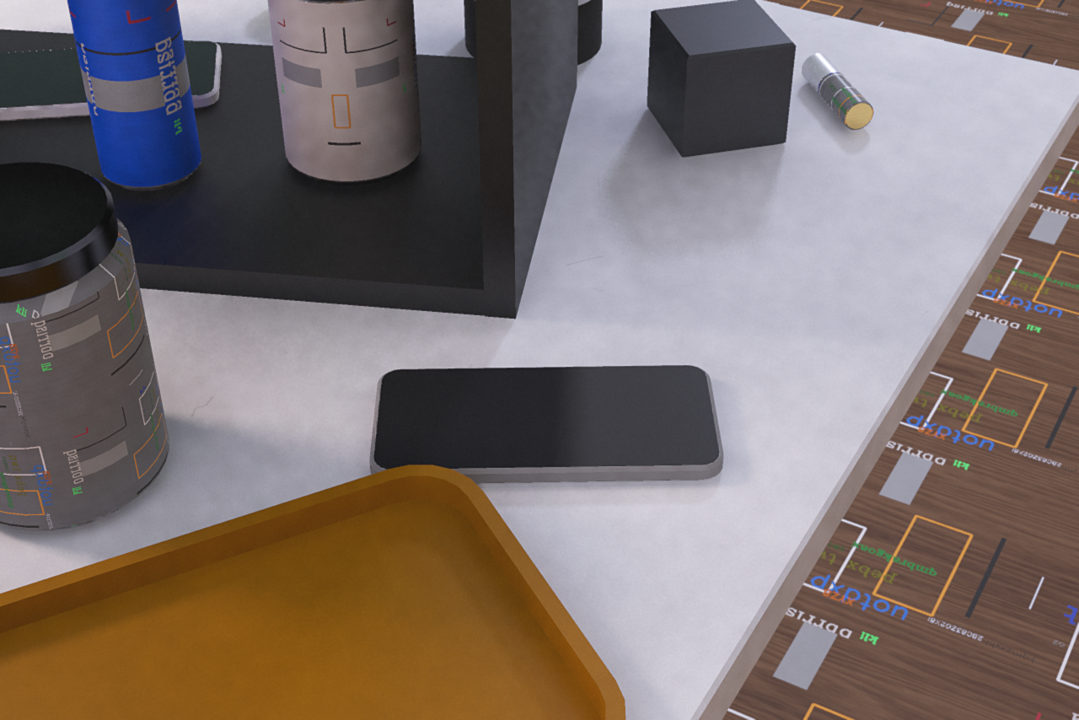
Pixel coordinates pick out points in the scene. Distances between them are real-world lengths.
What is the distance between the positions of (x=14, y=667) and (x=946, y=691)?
1.35 metres

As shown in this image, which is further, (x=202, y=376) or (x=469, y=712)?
(x=202, y=376)

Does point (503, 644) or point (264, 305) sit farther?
point (264, 305)

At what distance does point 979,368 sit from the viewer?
219.4cm

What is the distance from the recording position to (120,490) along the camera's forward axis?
24.68 inches

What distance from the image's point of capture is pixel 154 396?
63.5 cm

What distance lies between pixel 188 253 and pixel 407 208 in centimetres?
11.4

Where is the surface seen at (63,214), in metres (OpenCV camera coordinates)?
(-0.180, -0.055, 0.582)

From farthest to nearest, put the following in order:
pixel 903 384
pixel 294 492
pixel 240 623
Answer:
1. pixel 903 384
2. pixel 294 492
3. pixel 240 623

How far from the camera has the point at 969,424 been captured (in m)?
2.10

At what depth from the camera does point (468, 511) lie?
0.63m

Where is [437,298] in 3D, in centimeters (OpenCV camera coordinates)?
(-5.0, -3.0, 74.6)

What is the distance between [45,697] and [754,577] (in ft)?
0.89

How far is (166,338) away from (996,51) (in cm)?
258.0

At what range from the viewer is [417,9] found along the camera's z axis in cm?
103.0

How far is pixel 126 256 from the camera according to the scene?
0.59m

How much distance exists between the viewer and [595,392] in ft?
2.25

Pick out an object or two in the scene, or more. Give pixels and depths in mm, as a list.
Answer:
- phone [550, 423]: 670 mm
- cube [719, 77]: 844 mm
